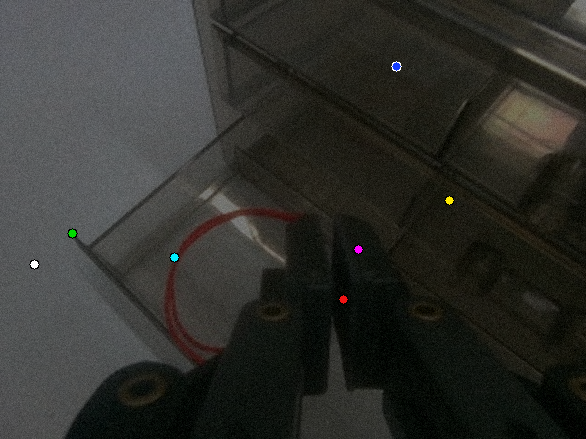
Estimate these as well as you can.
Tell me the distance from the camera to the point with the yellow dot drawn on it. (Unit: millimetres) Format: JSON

{"value_mm": 99}

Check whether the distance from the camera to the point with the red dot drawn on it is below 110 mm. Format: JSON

{"value": true}

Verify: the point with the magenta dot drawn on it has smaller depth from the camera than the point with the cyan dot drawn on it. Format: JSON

{"value": true}

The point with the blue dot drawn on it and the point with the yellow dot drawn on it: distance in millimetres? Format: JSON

{"value_mm": 35}

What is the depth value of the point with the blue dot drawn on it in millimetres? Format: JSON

{"value_mm": 87}

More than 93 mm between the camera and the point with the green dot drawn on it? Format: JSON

{"value": true}

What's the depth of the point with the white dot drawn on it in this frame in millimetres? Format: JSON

{"value_mm": 153}

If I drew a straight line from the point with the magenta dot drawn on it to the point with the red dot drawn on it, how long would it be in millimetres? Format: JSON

{"value_mm": 11}

